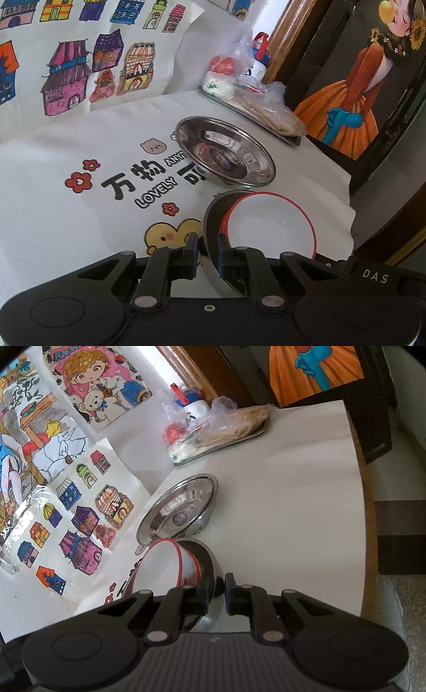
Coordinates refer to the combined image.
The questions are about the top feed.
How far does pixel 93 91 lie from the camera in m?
0.29

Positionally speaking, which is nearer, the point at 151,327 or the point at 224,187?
the point at 151,327

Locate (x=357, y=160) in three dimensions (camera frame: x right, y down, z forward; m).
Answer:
(0.927, -0.096, 1.164)

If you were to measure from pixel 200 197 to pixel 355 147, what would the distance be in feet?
3.97

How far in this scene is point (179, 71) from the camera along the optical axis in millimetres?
470

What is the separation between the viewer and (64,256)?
14.4 cm

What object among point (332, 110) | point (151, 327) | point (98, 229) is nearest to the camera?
point (151, 327)

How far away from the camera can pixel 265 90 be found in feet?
1.77

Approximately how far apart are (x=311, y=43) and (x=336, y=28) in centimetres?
15.6

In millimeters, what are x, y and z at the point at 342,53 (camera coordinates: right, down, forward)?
(578, -548, 736)

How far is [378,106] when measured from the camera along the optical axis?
0.91 metres

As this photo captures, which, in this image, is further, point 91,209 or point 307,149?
point 307,149

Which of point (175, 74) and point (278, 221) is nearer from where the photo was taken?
point (278, 221)

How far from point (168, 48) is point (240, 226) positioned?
1.232ft

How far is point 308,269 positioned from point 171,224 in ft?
0.54

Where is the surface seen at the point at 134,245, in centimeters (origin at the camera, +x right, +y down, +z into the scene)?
(-7.3, 6.7, 18.4)

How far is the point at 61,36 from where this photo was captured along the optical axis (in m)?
0.18

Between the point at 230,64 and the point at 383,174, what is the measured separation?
149.6cm

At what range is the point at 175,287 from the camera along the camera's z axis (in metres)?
0.17

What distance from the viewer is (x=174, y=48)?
0.40 metres

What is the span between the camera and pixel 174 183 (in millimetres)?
267

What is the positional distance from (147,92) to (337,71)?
2.831 feet

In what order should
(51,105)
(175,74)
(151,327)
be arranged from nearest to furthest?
(151,327)
(51,105)
(175,74)
